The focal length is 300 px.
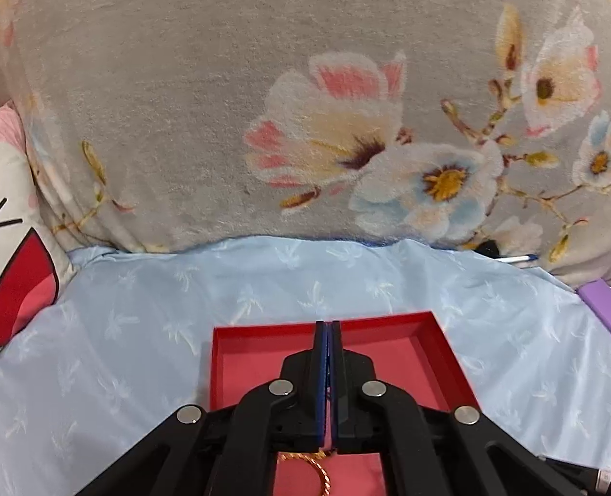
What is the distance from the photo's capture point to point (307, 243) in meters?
0.438

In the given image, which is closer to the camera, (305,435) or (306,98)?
(305,435)

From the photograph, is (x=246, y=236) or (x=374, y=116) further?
(x=246, y=236)

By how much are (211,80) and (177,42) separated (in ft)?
0.195

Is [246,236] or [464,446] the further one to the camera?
[246,236]

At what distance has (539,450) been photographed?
0.654 feet

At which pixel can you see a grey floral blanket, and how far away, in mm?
(280, 83), 274 mm

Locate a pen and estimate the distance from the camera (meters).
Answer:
(519, 258), 0.462 meters

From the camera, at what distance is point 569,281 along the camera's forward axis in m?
0.437

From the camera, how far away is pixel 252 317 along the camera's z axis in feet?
1.132

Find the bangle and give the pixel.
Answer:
[313,484]

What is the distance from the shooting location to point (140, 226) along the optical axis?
1.314 ft

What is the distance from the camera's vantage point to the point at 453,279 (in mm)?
390

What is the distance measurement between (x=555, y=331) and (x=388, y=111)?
42.6 cm

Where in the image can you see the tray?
(444, 354)

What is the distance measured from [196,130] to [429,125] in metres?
0.269

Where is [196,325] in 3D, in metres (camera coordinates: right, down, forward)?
(-0.129, 0.090, 0.326)

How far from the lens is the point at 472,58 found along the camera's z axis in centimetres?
23.6

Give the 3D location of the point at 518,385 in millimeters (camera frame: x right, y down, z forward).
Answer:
(268, 176, 276)

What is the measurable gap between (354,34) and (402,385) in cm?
37.0

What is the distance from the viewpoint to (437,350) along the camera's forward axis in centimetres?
29.5
